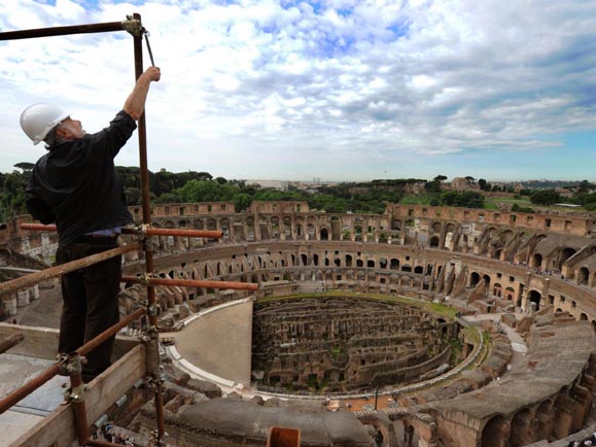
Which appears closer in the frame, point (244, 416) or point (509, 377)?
point (244, 416)

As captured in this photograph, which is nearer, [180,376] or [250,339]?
[180,376]

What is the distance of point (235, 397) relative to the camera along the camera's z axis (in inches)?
614

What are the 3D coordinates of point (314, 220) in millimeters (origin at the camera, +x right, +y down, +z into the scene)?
(1970, -291, 41549)

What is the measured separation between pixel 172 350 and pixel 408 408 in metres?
13.4

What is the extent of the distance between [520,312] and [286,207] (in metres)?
25.3

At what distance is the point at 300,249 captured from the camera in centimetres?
3797

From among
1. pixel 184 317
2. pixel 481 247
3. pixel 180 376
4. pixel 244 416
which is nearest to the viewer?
pixel 244 416

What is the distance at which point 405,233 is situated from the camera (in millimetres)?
39189

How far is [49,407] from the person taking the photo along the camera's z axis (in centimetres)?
395

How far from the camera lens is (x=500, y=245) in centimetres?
3528

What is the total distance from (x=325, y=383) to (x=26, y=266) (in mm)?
20877

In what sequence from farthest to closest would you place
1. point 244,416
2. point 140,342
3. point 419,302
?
point 419,302 > point 244,416 > point 140,342

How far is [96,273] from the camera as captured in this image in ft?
13.7

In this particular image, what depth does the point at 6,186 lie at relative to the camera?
53.4 meters

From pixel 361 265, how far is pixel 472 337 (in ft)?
52.4

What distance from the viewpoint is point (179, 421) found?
35.5 feet

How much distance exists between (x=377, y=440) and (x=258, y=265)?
2391cm

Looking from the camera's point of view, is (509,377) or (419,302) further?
(419,302)

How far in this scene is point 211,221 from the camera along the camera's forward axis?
39.1 m

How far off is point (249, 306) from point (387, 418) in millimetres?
16109

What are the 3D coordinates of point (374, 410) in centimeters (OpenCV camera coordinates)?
(299, 732, 1370)

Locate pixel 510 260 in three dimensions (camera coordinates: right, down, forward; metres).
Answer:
(20.17, 3.48, 33.16)
